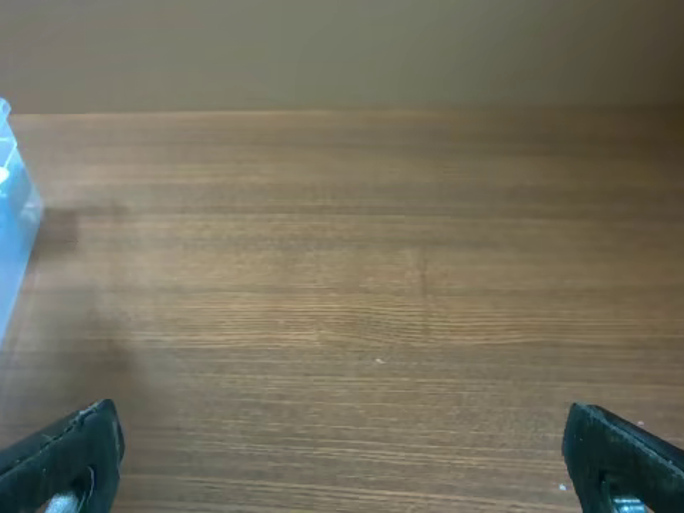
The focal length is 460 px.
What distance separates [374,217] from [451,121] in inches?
8.81

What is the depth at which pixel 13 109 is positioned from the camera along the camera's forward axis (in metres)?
0.599

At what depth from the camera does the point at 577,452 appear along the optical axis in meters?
0.090

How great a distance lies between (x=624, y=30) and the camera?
1.751ft

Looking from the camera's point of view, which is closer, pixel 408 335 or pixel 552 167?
pixel 408 335

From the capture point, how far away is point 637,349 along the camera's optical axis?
0.296 m

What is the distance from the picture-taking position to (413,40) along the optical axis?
54.4 centimetres

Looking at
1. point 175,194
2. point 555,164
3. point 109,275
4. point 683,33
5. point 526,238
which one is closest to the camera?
point 109,275

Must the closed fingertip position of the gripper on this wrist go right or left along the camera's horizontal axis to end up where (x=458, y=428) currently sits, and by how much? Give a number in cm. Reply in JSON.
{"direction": "right", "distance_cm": 6.3}

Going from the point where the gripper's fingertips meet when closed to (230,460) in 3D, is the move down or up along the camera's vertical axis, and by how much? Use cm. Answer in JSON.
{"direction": "down", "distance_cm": 7.4}

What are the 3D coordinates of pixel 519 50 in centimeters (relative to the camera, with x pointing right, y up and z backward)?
(21.5, 24.9, -54.9)

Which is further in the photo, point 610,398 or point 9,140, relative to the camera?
point 9,140

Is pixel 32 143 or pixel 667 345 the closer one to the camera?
pixel 667 345

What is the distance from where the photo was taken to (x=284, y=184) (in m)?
0.457

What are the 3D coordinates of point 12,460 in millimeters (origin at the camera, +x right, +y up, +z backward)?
(-47, -29, -67)

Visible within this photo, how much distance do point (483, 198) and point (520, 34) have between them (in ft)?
0.812

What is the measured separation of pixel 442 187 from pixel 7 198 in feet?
1.205

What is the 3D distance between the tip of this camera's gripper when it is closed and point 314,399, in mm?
187

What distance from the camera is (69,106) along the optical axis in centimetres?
59.7

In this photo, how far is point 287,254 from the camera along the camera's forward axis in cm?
37.6

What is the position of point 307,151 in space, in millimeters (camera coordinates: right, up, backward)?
(-38, 115, -508)

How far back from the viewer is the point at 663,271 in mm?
351

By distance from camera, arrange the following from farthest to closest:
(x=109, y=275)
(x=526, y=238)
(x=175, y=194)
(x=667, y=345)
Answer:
1. (x=175, y=194)
2. (x=526, y=238)
3. (x=109, y=275)
4. (x=667, y=345)

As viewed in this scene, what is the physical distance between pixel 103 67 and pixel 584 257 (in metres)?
0.574

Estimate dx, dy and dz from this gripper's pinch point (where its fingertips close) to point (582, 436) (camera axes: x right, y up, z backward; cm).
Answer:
(4.4, 0.0, 0.7)

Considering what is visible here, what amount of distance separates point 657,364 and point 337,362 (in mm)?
204

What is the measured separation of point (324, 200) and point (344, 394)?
20.8cm
